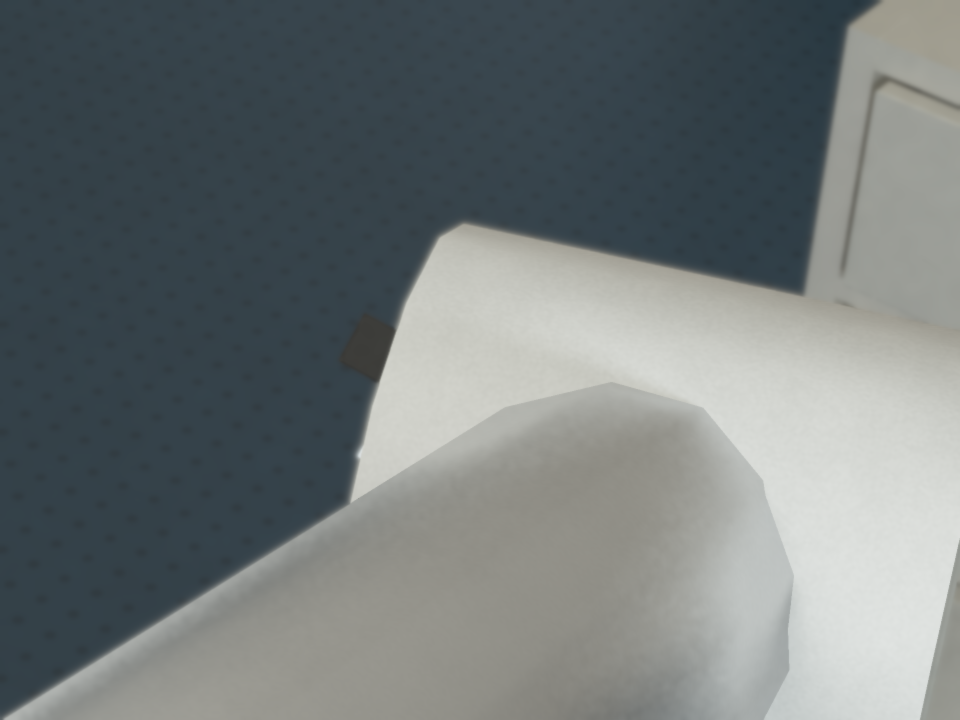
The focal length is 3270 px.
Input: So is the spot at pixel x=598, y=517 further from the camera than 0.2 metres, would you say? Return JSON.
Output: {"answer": true}
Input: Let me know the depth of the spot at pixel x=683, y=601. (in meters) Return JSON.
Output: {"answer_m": 0.41}
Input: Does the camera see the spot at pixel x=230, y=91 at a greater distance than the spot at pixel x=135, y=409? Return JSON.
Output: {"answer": true}
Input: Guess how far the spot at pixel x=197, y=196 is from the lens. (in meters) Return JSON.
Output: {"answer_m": 2.55}
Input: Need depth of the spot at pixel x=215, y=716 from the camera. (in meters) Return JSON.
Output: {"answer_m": 0.33}
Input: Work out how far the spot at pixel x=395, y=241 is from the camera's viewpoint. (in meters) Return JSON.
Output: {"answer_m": 2.52}
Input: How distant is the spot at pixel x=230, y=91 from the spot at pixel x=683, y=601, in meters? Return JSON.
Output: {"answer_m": 2.29}
